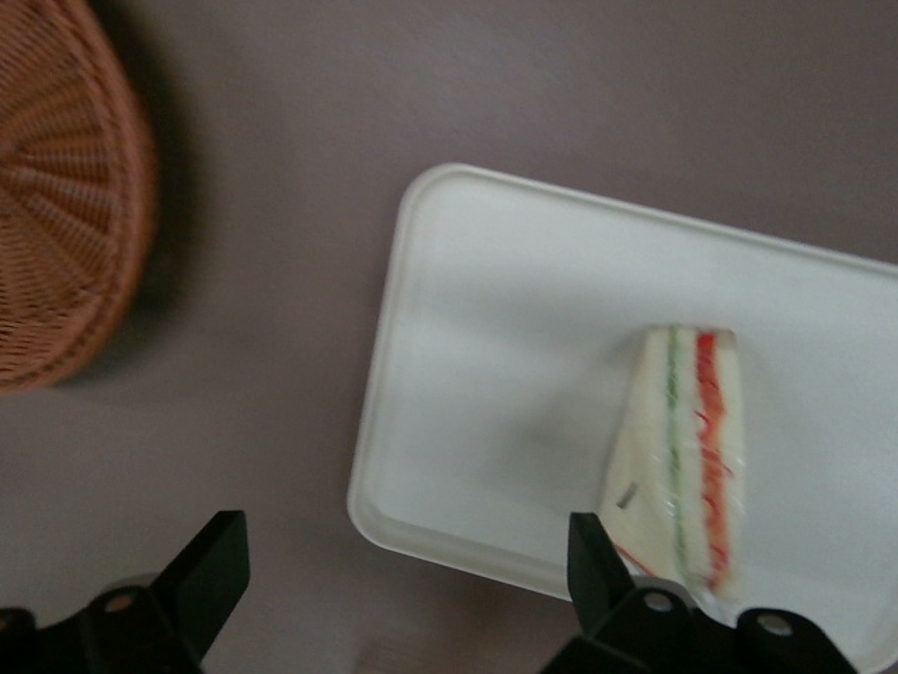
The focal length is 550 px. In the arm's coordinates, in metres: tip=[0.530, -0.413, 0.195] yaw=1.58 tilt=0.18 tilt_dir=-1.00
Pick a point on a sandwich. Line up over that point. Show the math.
Sandwich: pixel (681, 451)
Spot straight below the gripper: (478, 349)
Offset right in the picture ≈ 0.112 m
Offset up in the picture ≈ -0.036 m
Picture right, in the arm's axes = (cos(yaw), sin(yaw)) = (cos(1.58), sin(1.58)) = (-0.009, 1.000)
Picture up, in the arm's axes = (-sin(yaw), cos(yaw)) = (-1.000, -0.009)
Move = offset right × picture right + offset up × picture up = 0.112 × (-0.009, 1.000) + (-0.036) × (-1.000, -0.009) = (0.035, 0.112) m
New position = tip + move = (0.530, -0.413) + (0.035, 0.112) = (0.565, -0.301) m
Distance to move = √(0.035² + 0.112²) = 0.117 m
Lined up to begin with (within 0.02 m)? 0.117 ≥ 0.02, so no
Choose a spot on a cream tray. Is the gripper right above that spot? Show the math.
Cream tray: pixel (533, 367)
Spot straight below the gripper: (478, 349)
Offset right in the picture ≈ 0.035 m
Offset up in the picture ≈ -0.011 m
Picture right, in the arm's axes = (cos(yaw), sin(yaw)) = (cos(1.58), sin(1.58)) = (-0.009, 1.000)
Picture up, in the arm's axes = (-sin(yaw), cos(yaw)) = (-1.000, -0.009)
Move = offset right × picture right + offset up × picture up = 0.035 × (-0.009, 1.000) + (-0.011) × (-1.000, -0.009) = (0.011, 0.035) m
New position = tip + move = (0.530, -0.413) + (0.011, 0.035) = (0.541, -0.378) m
Distance to move = √(0.011² + 0.035²) = 0.037 m
Lined up (within 0.02 m)? 0.037 ≥ 0.02, so no
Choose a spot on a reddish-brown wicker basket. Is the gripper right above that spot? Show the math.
Reddish-brown wicker basket: pixel (63, 211)
Spot straight below the gripper: (478, 349)
Offset right in the picture ≈ -0.265 m
Offset up in the picture ≈ 0.088 m
Picture right, in the arm's axes = (cos(yaw), sin(yaw)) = (cos(1.58), sin(1.58)) = (-0.009, 1.000)
Picture up, in the arm's axes = (-sin(yaw), cos(yaw)) = (-1.000, -0.009)
Move = offset right × picture right + offset up × picture up = -0.265 × (-0.009, 1.000) + 0.088 × (-1.000, -0.009) = (-0.086, -0.266) m
New position = tip + move = (0.530, -0.413) + (-0.086, -0.266) = (0.444, -0.679) m
Distance to move = √((-0.086)² + (-0.266)²) = 0.280 m
Lined up (within 0.02 m)? 0.280 ≥ 0.02, so no
